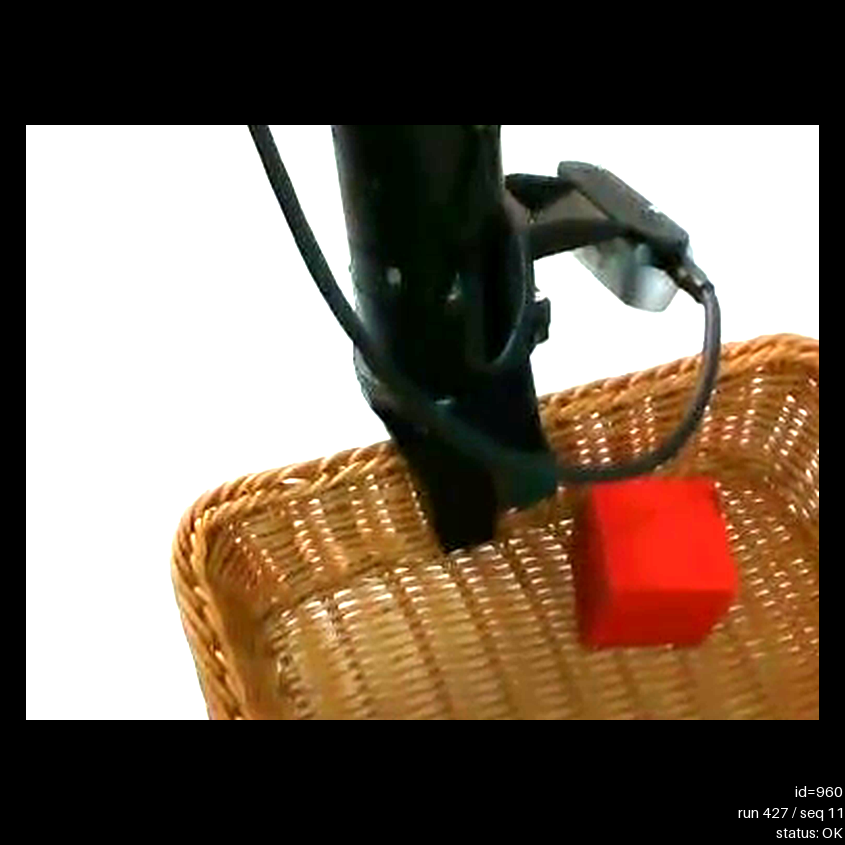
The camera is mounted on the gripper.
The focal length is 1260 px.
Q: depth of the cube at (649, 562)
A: 47 centimetres
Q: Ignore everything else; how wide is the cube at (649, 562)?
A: 6 centimetres
